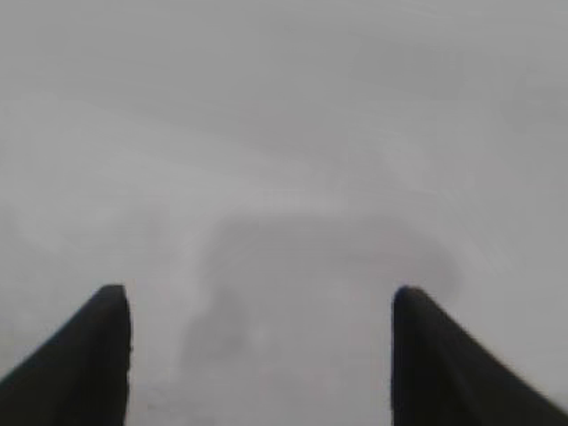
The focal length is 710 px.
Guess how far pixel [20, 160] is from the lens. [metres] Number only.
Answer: 0.283
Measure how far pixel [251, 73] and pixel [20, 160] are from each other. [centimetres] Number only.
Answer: 9.9
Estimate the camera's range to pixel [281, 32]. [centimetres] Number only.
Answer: 28.3
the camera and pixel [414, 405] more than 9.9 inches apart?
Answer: No.
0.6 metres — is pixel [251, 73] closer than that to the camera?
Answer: Yes.
